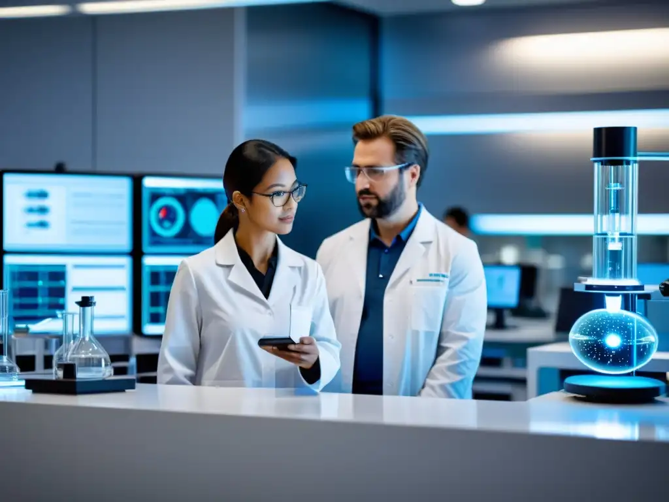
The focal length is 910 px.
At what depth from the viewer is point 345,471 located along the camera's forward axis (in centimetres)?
166

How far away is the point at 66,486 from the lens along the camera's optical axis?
1865mm

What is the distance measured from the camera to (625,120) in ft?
20.2

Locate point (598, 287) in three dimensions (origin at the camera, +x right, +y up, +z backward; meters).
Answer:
(0.60, -0.08, -2.09)

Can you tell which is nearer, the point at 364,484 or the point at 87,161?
the point at 364,484

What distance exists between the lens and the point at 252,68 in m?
5.02

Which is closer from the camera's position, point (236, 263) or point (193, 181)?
point (236, 263)

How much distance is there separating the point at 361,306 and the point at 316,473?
1266 mm

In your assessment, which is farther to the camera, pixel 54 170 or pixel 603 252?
pixel 54 170

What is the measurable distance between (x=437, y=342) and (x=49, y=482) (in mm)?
1361

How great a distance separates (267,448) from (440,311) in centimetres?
125

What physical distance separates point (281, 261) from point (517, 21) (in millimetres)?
4504

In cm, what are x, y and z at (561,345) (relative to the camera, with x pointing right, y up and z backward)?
(93, -39, -373)

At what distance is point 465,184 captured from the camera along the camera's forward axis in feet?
21.5

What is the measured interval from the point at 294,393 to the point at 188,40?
3365mm

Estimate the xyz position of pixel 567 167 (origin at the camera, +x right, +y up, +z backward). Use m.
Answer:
(1.61, 0.57, -6.29)

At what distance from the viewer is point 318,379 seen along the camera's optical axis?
217cm

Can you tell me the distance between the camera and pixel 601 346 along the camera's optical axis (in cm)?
210

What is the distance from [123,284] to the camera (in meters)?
3.82

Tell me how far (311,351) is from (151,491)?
18.9 inches

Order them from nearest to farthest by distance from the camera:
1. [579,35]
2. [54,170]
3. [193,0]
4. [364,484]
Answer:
1. [364,484]
2. [193,0]
3. [54,170]
4. [579,35]

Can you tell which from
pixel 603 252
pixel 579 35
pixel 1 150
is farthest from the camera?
pixel 579 35

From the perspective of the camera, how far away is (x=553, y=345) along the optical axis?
3.73m
